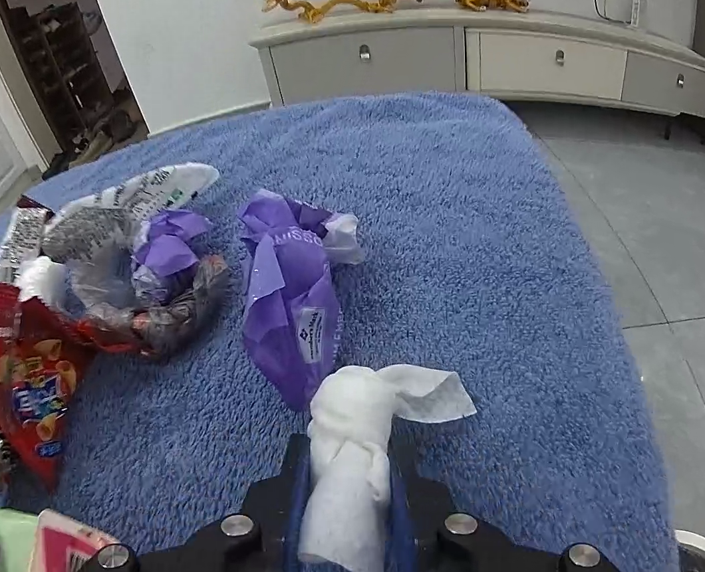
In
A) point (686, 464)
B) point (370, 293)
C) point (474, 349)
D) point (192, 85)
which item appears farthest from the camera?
point (192, 85)

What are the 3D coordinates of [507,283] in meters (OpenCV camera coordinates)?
(0.066, -0.002, 0.167)

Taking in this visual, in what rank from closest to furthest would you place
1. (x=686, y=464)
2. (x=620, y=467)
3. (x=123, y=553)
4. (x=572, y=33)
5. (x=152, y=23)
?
(x=123, y=553)
(x=620, y=467)
(x=686, y=464)
(x=572, y=33)
(x=152, y=23)

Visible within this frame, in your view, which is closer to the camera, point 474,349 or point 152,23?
point 474,349

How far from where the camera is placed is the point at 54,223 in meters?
0.181

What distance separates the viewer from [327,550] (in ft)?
0.244

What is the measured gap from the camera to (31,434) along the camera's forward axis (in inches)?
4.99

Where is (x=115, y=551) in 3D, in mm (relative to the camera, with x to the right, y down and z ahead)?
(-47, 51, 58)

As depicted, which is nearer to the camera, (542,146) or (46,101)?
(542,146)

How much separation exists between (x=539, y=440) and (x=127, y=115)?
8.100ft

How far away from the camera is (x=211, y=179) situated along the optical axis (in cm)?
23.8

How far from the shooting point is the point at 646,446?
0.109m

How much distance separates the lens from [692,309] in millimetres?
684

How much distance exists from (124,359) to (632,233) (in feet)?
3.587

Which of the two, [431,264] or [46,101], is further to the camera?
[46,101]

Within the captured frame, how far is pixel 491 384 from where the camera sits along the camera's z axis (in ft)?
0.444

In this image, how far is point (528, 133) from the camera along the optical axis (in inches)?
10.43

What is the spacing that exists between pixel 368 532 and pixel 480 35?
1348 mm

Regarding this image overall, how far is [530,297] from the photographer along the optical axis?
160 millimetres

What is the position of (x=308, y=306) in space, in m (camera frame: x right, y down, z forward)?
(-0.015, 0.007, 0.138)

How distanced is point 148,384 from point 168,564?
11.0 cm

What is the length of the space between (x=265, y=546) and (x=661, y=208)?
1.296 metres

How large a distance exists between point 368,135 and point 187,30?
56.09 inches
